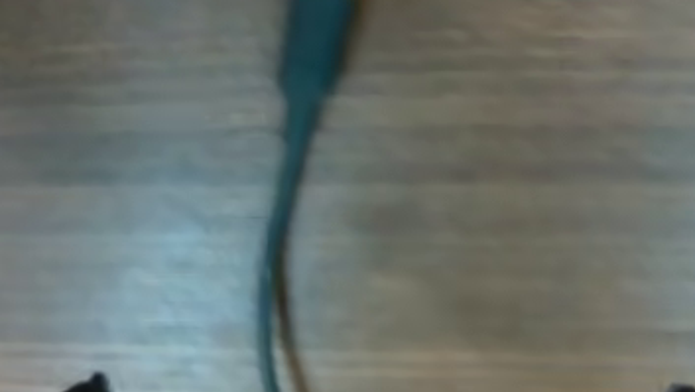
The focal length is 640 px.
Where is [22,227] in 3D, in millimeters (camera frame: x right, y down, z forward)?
(-79, 8, 162)

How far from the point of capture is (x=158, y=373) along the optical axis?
0.177 metres

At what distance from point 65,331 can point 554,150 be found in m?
0.134

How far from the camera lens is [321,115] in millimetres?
137

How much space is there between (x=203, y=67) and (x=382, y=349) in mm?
81

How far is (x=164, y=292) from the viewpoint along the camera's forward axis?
6.47 inches

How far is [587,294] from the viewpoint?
0.147 m

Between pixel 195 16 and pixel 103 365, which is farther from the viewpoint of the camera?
pixel 103 365

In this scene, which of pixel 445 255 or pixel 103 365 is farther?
pixel 103 365

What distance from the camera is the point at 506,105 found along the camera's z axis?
0.130 metres

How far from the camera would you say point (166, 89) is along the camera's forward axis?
14.0 cm

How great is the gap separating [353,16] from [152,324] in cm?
9.6

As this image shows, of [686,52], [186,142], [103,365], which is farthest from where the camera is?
[103,365]

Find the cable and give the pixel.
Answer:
(280, 241)

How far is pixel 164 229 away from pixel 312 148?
43 mm

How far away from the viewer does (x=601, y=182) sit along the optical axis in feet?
0.440

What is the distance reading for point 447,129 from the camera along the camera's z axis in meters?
0.134

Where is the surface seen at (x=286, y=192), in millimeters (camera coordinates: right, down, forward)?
(-13, -1, 146)
